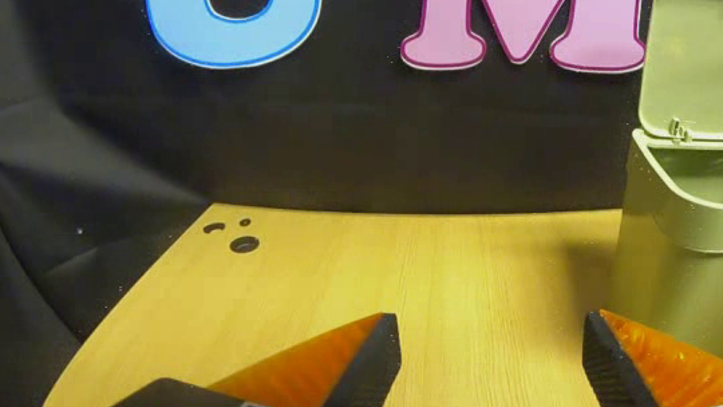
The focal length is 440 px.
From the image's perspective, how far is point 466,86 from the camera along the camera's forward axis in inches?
22.25

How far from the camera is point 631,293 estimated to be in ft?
1.27

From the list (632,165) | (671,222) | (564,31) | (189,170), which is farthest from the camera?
(189,170)

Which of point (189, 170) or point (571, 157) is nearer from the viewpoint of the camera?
point (571, 157)

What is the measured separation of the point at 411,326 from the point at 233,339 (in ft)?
0.79

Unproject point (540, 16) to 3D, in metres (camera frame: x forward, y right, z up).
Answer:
(0.471, 0.225, 0.276)

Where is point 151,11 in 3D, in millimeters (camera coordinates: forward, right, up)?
(542, -344, 299)

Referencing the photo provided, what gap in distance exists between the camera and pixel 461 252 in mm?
669

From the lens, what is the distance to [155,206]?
32.60 inches

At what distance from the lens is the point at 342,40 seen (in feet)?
1.79

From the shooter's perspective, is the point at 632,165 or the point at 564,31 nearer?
the point at 632,165

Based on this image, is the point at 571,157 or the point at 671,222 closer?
the point at 671,222

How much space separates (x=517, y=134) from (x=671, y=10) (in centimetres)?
33.1

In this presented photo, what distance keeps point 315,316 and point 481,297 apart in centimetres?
23.0

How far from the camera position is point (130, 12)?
55.3 cm

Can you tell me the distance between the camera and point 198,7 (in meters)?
0.53

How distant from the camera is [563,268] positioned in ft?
1.93

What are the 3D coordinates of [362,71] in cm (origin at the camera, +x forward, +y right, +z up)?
(57.4, -0.4, 20.6)

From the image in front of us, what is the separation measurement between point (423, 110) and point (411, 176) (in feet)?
0.45

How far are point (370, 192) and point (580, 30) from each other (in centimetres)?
44.5

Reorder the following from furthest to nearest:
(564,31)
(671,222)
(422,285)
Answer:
(422,285) > (564,31) > (671,222)

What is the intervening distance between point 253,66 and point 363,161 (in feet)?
0.79

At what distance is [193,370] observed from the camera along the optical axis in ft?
1.62
